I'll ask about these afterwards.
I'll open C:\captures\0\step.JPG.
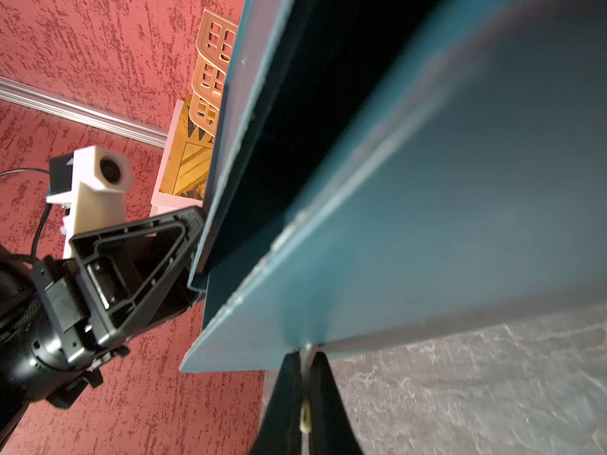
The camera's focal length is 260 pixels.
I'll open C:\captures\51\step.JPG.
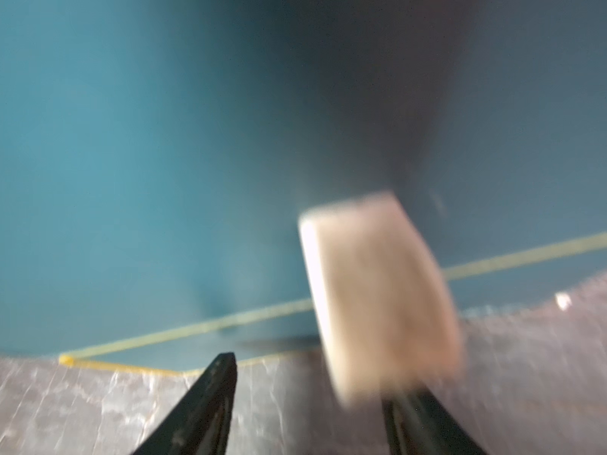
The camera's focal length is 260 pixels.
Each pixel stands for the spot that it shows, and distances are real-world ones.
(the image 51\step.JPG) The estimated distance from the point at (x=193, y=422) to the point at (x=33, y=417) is 16.0 cm.
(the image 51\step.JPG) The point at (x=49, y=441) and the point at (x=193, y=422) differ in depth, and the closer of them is the point at (x=193, y=422).
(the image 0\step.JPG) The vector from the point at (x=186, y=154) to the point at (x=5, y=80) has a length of 43.4 cm.
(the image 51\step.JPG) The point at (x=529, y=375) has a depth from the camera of 11.5 cm.
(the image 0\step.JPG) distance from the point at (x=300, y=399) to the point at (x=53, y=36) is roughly 69.0 cm
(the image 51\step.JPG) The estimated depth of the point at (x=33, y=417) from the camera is 14.7 cm.
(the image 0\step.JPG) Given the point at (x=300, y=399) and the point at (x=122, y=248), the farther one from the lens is the point at (x=122, y=248).
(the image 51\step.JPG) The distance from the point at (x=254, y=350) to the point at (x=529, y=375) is 12.4 cm.
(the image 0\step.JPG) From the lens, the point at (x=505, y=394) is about 19.3 cm away.
